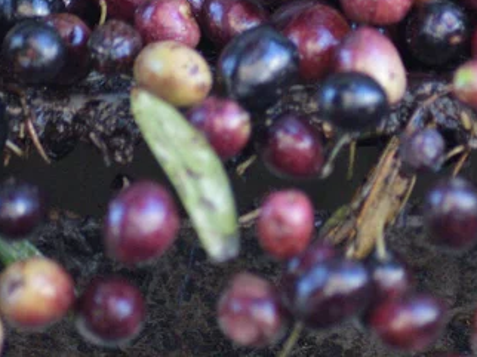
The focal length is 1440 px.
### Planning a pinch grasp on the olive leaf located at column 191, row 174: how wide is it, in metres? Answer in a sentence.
Side to side, the width of the olive leaf located at column 191, row 174 is about 0.01 m.

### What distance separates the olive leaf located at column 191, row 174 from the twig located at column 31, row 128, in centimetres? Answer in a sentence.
A string stretched from the olive leaf located at column 191, row 174 to the twig located at column 31, row 128 would measure 5 cm.

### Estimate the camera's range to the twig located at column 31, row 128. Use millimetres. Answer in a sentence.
The twig located at column 31, row 128 has a depth from the camera of 313 mm.

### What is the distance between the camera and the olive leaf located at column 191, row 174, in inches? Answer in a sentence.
The camera is separated from the olive leaf located at column 191, row 174 by 11 in.

